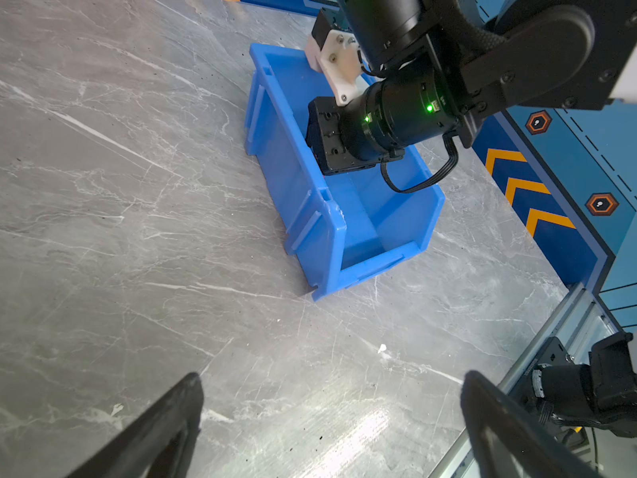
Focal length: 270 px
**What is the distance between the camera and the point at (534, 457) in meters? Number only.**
0.062

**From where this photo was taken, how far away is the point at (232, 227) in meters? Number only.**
0.305

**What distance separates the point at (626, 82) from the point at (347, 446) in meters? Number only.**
0.320

